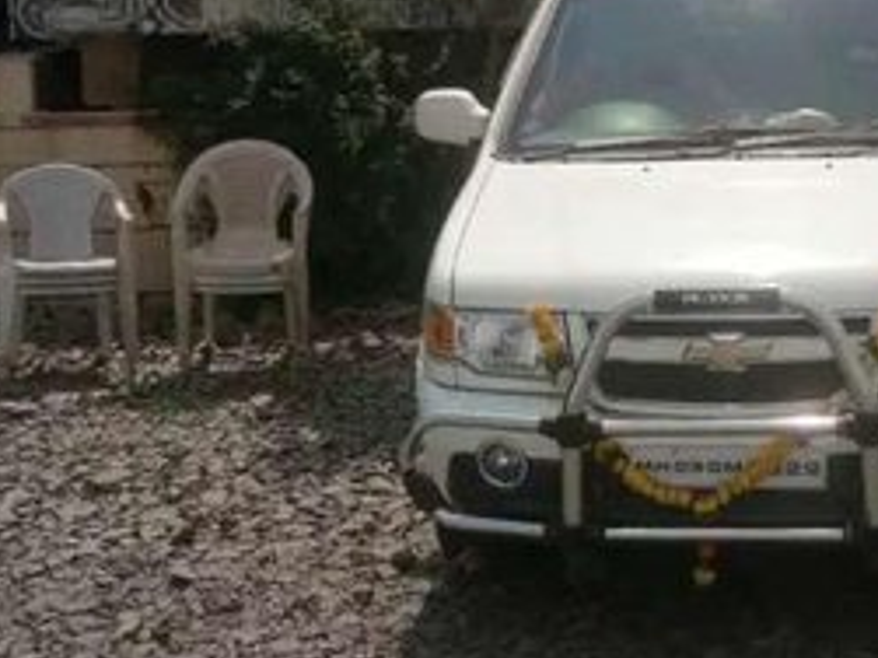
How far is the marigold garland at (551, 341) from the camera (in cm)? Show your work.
Opposite edges: (542, 306), (560, 375)
Physical size ≈ 18.1 cm
Size in the image = √((560 − 542)² + (375 − 306)²) = 71 px
Focal length ≈ 1950 px
Distance = focal length × physical size / size in the image = 1950 × 18.1 / 71 = 497.1 cm
